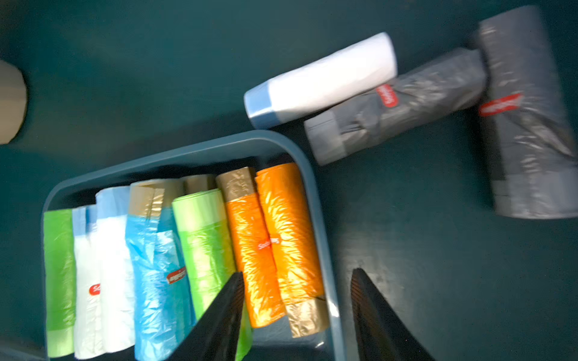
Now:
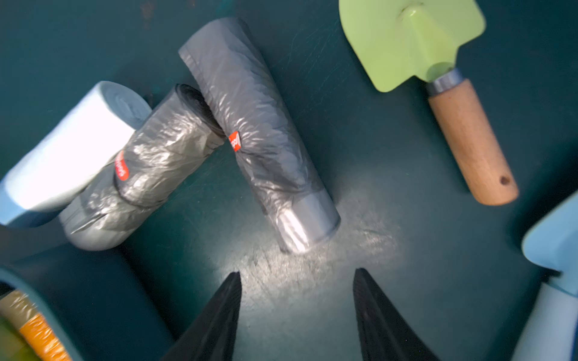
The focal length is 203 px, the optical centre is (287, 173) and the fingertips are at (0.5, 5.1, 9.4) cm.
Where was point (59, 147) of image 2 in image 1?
[330, 70]
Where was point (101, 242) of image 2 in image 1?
[331, 153]
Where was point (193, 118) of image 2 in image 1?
[481, 73]
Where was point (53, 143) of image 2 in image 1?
[325, 66]
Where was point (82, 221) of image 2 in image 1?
[330, 129]
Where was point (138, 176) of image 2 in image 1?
[402, 107]
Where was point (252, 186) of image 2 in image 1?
[514, 144]
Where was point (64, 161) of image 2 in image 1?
[328, 82]
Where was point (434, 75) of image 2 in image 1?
out of view
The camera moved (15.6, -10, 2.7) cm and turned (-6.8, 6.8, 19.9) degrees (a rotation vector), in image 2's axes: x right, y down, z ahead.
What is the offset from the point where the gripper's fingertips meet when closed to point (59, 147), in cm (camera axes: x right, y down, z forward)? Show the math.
In image 1: (330, 70)
Lens distortion: small
With the camera's turn undone = (330, 70) rotated by (6.8, -6.8, -19.9) degrees = (264, 34)
Disparity in x = 264 − 59 = 205 px
Pixels from centre = 264 − 287 = -23 px
Depth = (focal length × move right − pixels from centre × move ahead) ÷ disparity = (203 × 15.6 − (-23) × 2.7) ÷ 205 = (3166.8 − (-62.1)) ÷ 205 = 3228.9 ÷ 205 = 15.8 cm
Right of the camera ≈ -17.9 cm
Down from the camera ≈ -1.8 cm
From the fingertips = (right, down, depth) − fingertips = (-17.9, -1.8, 15.8) − (0.5, 5.1, 9.4) = (-18.4, -6.9, 6.4) cm
Would the fingertips close on that exact spot? no
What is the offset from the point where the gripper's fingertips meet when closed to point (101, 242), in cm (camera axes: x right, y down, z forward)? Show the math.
In image 1: (331, 153)
Lens distortion: small
With the camera's turn undone = (331, 153) rotated by (6.8, -6.8, -19.9) degrees = (294, 119)
Disparity in x = 294 − 101 = 193 px
Pixels from centre = 294 − 287 = 7 px
Depth = (focal length × move right − pixels from centre × move ahead) ÷ disparity = (203 × 15.6 − 7 × 2.7) ÷ 193 = (3166.8 − 18.9) ÷ 193 = 3147.9 ÷ 193 = 16.3 cm
Right of the camera ≈ -15.0 cm
Down from the camera ≈ 5.2 cm
From the fingertips = (right, down, depth) − fingertips = (-15.0, 5.2, 16.3) − (0.5, 5.1, 9.4) = (-15.5, 0.1, 6.9) cm
Would the fingertips close on that exact spot? no
